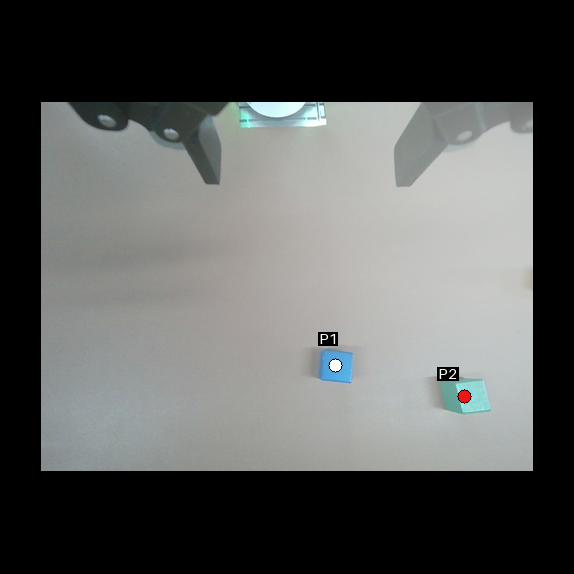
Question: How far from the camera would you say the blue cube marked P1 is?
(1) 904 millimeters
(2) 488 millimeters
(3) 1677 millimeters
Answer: (2) 488 millimeters

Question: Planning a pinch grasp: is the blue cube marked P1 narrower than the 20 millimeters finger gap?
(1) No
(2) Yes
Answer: (1) No

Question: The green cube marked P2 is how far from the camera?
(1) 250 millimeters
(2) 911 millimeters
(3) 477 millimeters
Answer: (3) 477 millimeters

